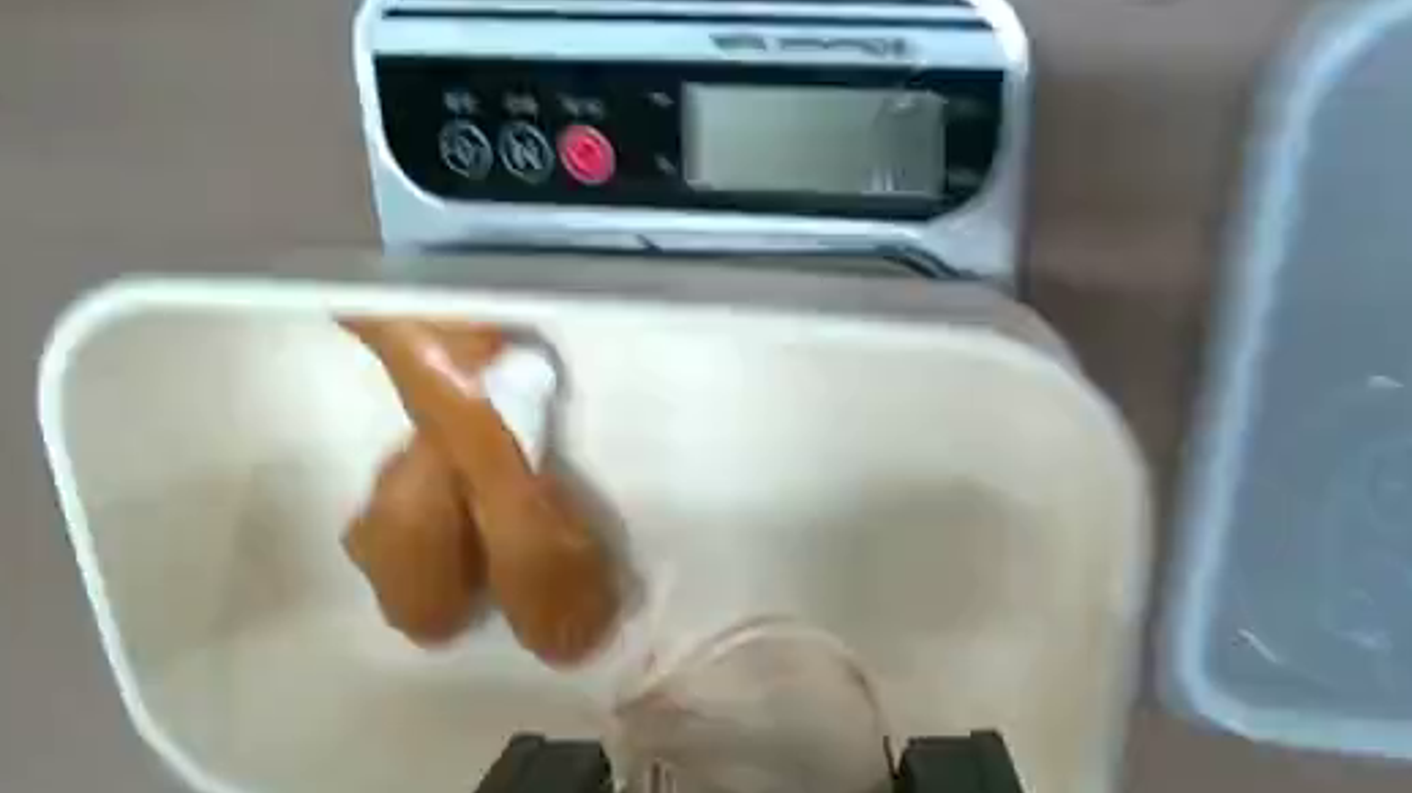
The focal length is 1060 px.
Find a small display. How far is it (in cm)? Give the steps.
Position in the image: (753, 137)
Endpoints: (684, 136), (943, 143)
Size in pixels = sqrt((943 - 684)**2 + (143 - 136)**2) = 259 px
True size ~ 5.6 cm
Depth = focal length * true size / size in pixels = 1060 * 5.6 / 259 = 22.9 cm
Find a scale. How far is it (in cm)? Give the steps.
Position in the image: (704, 110)
Endpoints: (359, 91), (1029, 130)
Size in pixels = sqrt((1029 - 359)**2 + (130 - 91)**2) = 671 px
True size ~ 14.8 cm
Depth = focal length * true size / size in pixels = 1060 * 14.8 / 671 = 23.4 cm
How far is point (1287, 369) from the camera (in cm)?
24.8
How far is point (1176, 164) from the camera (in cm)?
23.4
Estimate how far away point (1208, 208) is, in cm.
23.7
